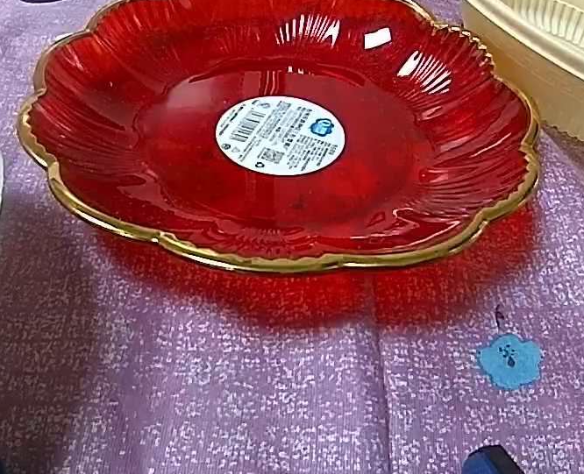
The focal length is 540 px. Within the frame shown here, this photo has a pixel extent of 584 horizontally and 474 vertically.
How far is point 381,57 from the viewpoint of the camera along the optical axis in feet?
0.65

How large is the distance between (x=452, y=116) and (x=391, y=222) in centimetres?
5.9

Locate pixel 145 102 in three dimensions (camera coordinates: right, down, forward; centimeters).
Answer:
(-5.0, -4.8, 18.0)

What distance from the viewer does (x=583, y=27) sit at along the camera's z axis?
235 mm

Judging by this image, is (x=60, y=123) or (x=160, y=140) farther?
(x=160, y=140)

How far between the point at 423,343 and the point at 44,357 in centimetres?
9.2

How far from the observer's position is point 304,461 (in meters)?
0.11

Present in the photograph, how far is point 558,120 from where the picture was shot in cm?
18.4

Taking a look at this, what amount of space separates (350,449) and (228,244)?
0.05 metres

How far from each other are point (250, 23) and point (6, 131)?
0.333 ft

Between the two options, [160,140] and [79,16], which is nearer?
[160,140]

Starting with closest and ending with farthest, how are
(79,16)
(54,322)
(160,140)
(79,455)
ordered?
(79,455) → (54,322) → (160,140) → (79,16)

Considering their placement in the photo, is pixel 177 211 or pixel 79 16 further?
pixel 79 16

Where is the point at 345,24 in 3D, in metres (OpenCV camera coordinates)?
(0.022, -0.085, 0.203)

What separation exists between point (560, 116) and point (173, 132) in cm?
14.0

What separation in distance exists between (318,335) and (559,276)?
0.252 ft

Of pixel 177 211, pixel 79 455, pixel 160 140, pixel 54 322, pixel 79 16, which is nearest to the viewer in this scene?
pixel 79 455

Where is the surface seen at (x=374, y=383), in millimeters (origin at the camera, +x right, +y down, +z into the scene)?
(19, 33, 120)

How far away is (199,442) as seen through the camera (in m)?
0.11

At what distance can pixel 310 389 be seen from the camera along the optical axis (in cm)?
11.8

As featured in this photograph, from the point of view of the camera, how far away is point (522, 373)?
0.12m

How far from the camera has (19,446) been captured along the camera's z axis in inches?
3.99

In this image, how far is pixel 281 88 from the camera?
0.19 meters
